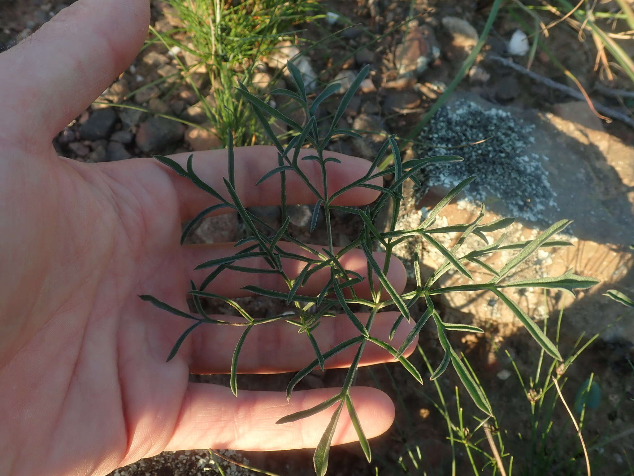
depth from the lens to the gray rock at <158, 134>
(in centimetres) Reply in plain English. Roughly 30.1 cm from the viewpoint.
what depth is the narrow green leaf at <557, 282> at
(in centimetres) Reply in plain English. It's about 18.9 cm away.
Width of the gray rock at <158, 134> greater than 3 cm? No.
